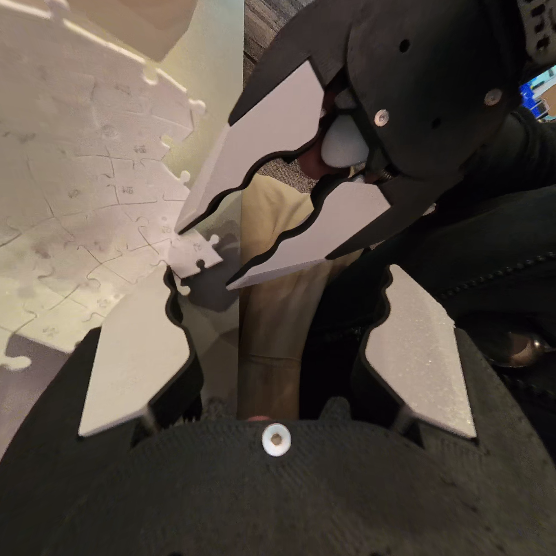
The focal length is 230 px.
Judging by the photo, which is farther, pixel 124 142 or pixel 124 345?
pixel 124 142

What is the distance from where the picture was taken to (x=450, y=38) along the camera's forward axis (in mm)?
85

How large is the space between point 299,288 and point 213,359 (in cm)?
10.7

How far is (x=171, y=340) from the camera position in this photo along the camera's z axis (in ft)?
0.249

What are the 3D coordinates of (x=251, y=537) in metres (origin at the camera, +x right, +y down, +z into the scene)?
(-0.004, 0.042, 0.038)

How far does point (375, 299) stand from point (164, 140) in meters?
0.185

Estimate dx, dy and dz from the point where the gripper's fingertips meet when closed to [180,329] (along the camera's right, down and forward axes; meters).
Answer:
(-0.034, 0.028, -0.063)

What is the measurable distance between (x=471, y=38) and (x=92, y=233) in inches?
7.00

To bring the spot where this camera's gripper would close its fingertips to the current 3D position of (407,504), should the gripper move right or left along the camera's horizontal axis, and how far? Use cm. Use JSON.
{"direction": "right", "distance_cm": 2.2}

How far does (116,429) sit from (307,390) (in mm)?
155

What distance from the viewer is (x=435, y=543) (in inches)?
1.45

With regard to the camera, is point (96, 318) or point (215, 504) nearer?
point (215, 504)

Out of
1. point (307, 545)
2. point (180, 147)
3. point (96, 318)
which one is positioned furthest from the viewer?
point (180, 147)

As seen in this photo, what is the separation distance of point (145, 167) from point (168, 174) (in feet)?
0.040

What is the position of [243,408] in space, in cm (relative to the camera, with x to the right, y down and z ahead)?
(-2.5, 9.2, 16.6)

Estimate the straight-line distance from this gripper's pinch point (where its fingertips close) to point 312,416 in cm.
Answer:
12.2

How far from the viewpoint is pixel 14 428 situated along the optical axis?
94 millimetres

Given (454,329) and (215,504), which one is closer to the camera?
(215,504)

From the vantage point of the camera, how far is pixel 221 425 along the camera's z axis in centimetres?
5.1

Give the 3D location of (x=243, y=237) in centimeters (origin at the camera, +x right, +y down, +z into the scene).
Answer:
(-3.1, -3.7, 21.2)

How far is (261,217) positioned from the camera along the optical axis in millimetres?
223

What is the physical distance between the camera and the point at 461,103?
0.305ft

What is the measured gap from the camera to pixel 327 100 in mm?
109

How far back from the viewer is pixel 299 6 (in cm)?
194.9

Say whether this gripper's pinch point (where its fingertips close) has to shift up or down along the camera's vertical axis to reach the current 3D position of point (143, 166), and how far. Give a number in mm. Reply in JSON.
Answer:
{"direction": "up", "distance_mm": 49}

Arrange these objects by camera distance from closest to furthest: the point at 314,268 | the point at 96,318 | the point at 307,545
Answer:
the point at 307,545 < the point at 96,318 < the point at 314,268

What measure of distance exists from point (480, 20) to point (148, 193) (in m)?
0.159
